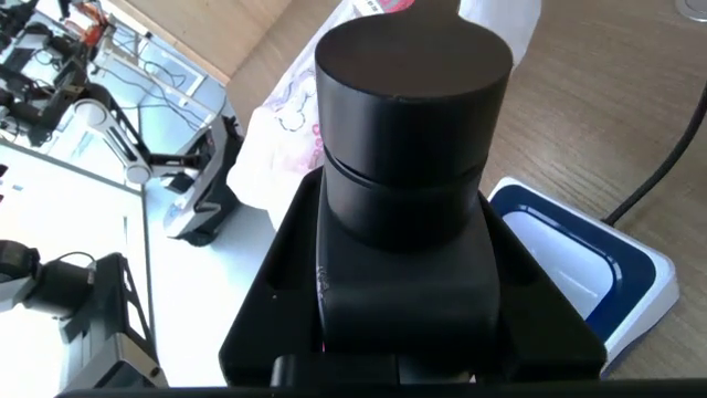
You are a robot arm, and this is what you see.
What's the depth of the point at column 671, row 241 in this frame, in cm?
22.1 cm
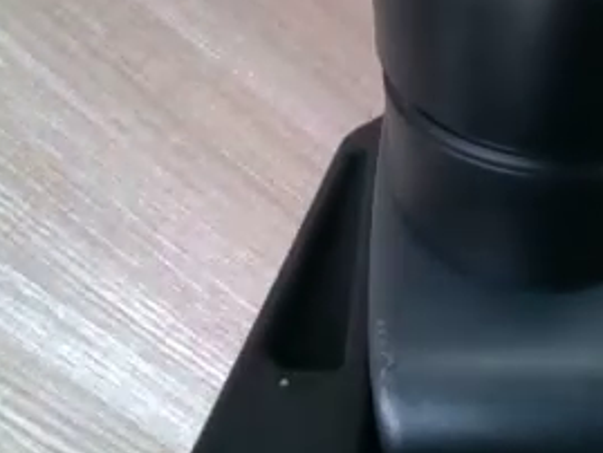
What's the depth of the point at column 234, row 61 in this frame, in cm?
34.2 cm
